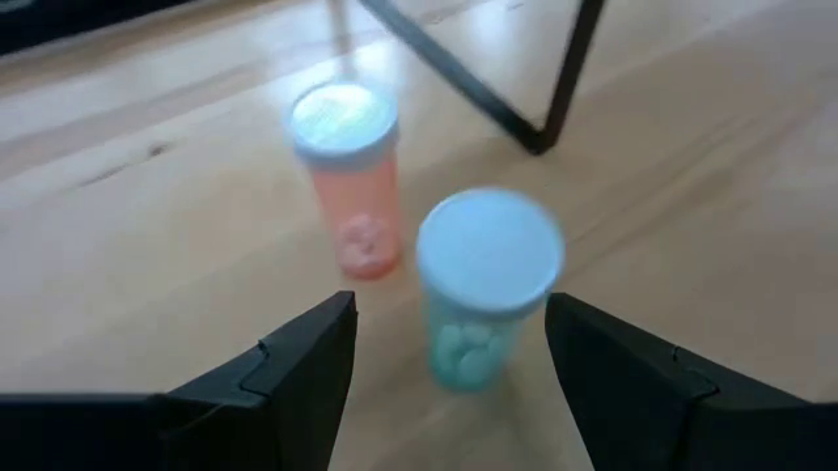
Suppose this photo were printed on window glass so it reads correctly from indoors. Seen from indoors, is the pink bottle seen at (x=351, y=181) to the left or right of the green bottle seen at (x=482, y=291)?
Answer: left
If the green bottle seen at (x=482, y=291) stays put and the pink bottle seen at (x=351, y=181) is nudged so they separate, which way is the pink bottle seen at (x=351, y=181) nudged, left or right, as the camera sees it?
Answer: left
